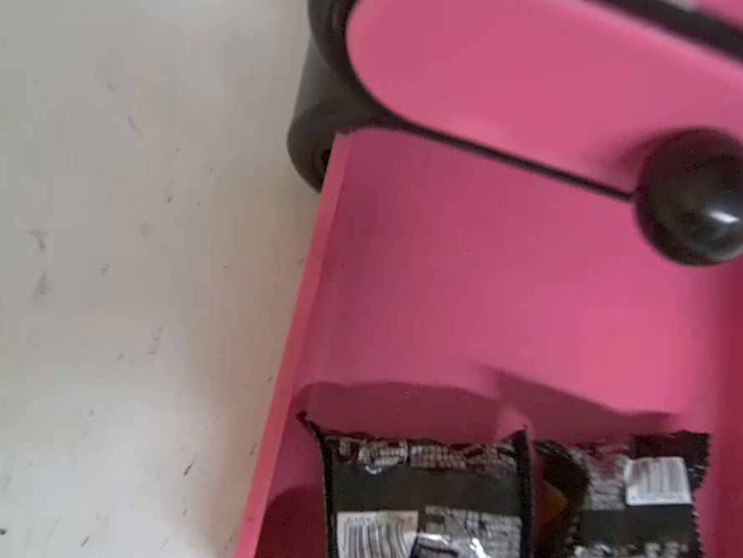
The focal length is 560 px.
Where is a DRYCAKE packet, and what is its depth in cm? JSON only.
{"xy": [430, 505], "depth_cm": 15.7}
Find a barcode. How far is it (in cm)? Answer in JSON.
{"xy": [374, 534], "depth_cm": 15.3}
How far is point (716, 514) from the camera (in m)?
0.206
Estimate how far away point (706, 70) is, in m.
0.114
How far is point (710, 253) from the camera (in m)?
0.132
